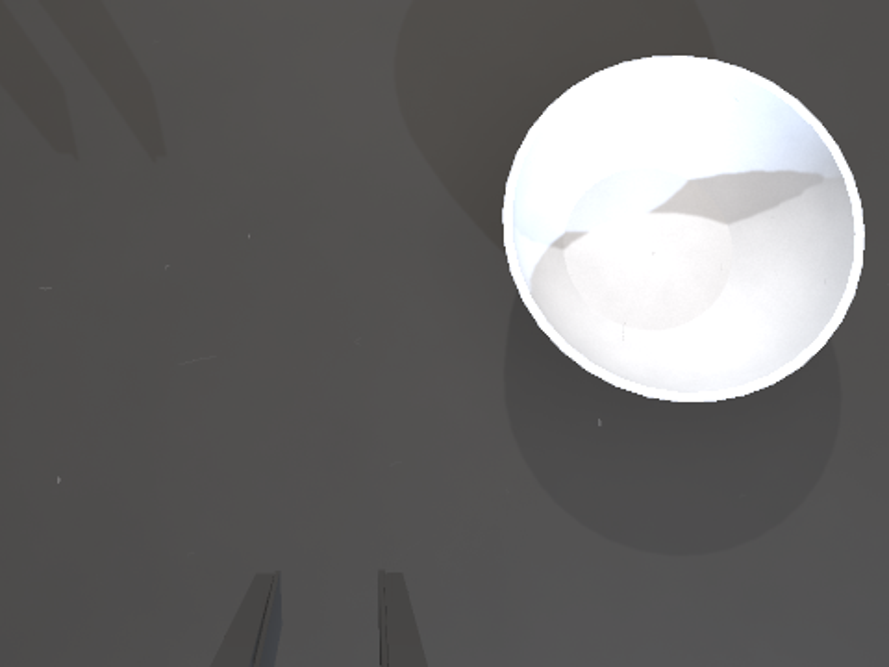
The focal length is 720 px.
Operator: Which way and how far, on each of its three axes, should the hand travel to reach the bowl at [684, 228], in millimeters? Answer in a sentence.
Robot: Move the gripper 129 mm to the right, 84 mm up and 109 mm forward.
Operator: How should I move — left/right, up/down — so the gripper aims at the point at [71, 34], in millimeters? Answer in a sentence.
Robot: The move is 111 mm to the left and 159 mm up.
Operator: With respect to the gripper, is the point at [226, 553] located on the left or on the right? Tell me briefly.
Robot: The point at [226, 553]? left.
Operator: How far does the point at [226, 553] lie from the point of view of this shot, in millimeters? Tell me briefly.
Robot: About 263 mm.
